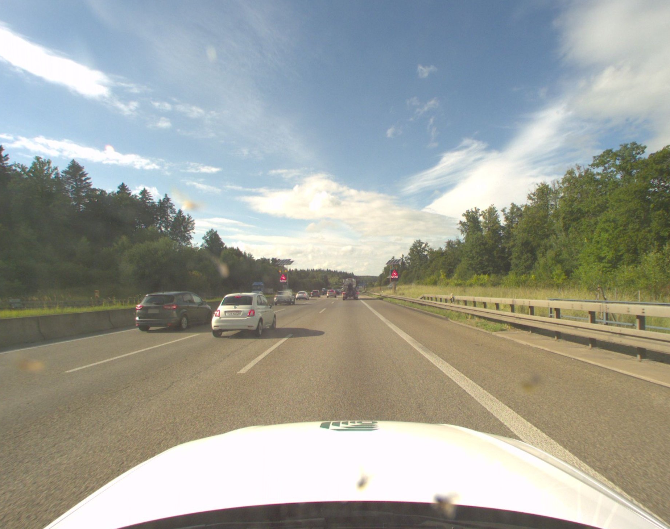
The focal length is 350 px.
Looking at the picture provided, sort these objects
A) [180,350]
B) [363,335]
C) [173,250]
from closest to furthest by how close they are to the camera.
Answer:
[180,350], [363,335], [173,250]

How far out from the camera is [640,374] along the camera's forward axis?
5.63 metres

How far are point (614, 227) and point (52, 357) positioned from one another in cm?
5917

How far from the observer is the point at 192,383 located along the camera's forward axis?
6047 millimetres

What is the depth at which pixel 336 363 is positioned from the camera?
736cm

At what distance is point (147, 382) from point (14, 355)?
619cm

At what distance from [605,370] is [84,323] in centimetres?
1673

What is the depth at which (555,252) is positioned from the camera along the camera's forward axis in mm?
64134

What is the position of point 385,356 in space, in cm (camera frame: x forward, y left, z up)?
(801, -117, -213)

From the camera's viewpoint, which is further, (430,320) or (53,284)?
(53,284)

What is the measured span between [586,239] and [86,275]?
268ft

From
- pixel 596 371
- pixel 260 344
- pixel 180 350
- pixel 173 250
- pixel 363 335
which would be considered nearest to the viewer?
pixel 596 371

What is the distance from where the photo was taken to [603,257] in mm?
52932

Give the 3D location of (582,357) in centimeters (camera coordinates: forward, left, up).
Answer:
(715, -522, -193)

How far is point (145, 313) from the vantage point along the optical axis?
41.8 feet

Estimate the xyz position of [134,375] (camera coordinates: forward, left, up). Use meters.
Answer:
(6.64, 3.79, -2.09)

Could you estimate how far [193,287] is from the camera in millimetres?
79231

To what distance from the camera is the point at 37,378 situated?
21.7 feet

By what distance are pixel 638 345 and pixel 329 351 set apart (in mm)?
6311

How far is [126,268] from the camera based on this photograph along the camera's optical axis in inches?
2339

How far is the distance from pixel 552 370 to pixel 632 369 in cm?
129

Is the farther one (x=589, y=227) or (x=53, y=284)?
(x=589, y=227)

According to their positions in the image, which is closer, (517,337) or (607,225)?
(517,337)
